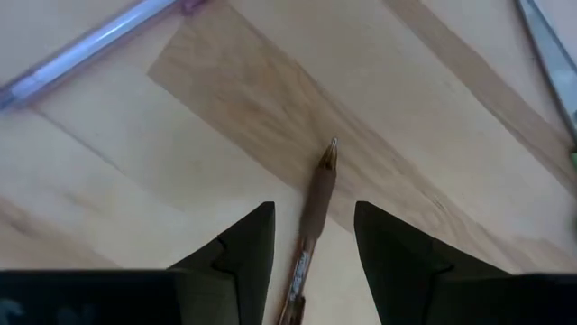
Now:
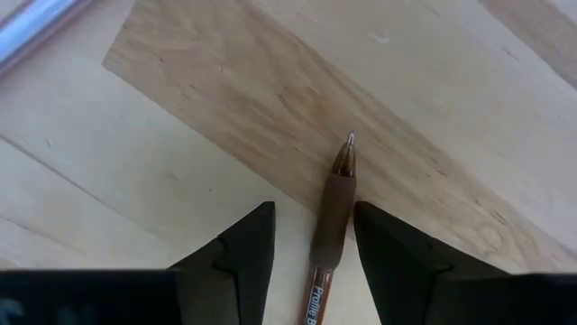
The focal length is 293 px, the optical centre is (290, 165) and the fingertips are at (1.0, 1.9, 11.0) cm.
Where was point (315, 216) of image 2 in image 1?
[304, 197]
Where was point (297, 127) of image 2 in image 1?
[294, 131]
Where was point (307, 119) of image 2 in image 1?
[302, 125]
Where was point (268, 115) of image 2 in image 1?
[273, 120]
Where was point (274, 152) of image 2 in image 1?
[275, 148]
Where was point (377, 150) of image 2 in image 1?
[352, 150]
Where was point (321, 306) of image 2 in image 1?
[306, 266]
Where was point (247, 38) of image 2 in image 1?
[262, 62]
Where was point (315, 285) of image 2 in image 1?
[303, 251]
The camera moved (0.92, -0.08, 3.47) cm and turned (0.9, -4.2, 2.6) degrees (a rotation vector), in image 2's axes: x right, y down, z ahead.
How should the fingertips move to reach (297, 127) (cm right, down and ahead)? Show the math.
Same point in image 1: (294, 131)
Lens distortion: small
With the camera's turn undone = (294, 131) rotated by (-0.9, 4.2, -2.6) degrees = (314, 135)
Parallax in x = 314 - 297 = 17 px
Pixels from centre = 314 - 290 = 24 px
Depth = (focal length * move right - pixels from centre * move ahead) / parallax = (293 * 0.92 - 24 * 3.47) / 17 = (269.56 - 83.28) / 17 = 186.28 / 17 = 11.0 cm
Right of the camera = (x - centre x) * depth / focal length = (297 - 290) * 11.0 / 293 = 0.3 cm
Down from the camera = (y - centre y) * depth / focal length = (127 - 165) * 11.0 / 293 = -1.4 cm
Offset = (right, down, depth) - fingertips = (0.3, -1.4, 11.0) - (1.0, 1.9, 11.0) = (-0.7, -3.3, 0.0) cm
Would the fingertips close on that exact spot? no
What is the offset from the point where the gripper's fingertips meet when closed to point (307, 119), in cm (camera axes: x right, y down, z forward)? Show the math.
Same point in image 1: (302, 125)
Lens distortion: small
With the camera's turn undone = (302, 125) rotated by (-0.9, 4.2, -2.6) degrees = (322, 128)
Parallax in x = 322 - 307 = 15 px
Pixels from centre = 322 - 290 = 32 px
Depth = (focal length * move right - pixels from centre * move ahead) / parallax = (293 * 0.92 - 32 * 3.47) / 15 = (269.56 - 111.04) / 15 = 158.52 / 15 = 10.6 cm
Right of the camera = (x - centre x) * depth / focal length = (307 - 290) * 10.6 / 293 = 0.6 cm
Down from the camera = (y - centre y) * depth / focal length = (119 - 165) * 10.6 / 293 = -1.7 cm
Offset = (right, down, depth) - fingertips = (0.6, -1.7, 10.6) - (1.0, 1.9, 11.0) = (-0.4, -3.6, -0.4) cm
Would the fingertips close on that exact spot? no
